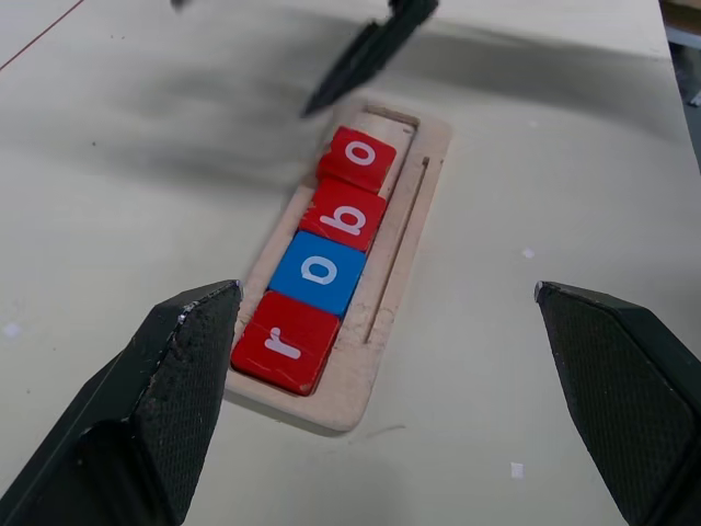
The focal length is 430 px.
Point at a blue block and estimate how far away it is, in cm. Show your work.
Position in the image: (318, 273)
Edges: (282, 257), (355, 286)
Apparent span = sqrt((355 - 282)^2 + (286 - 257)^2) = 79 px
Actual span ≈ 3.1 cm
Distance = focal length * actual span / apparent span = 430 * 3.1 / 79 = 16.9 cm
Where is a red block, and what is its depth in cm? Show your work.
Position in the image: (283, 347)
Edges: (245, 327), (326, 359)
Apparent span = sqrt((326 - 245)^2 + (359 - 327)^2) = 87 px
Actual span ≈ 3.0 cm
Distance = focal length * actual span / apparent span = 430 * 3.0 / 87 = 14.8 cm
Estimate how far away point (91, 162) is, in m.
0.18
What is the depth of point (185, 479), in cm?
7.0
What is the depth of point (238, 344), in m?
0.15
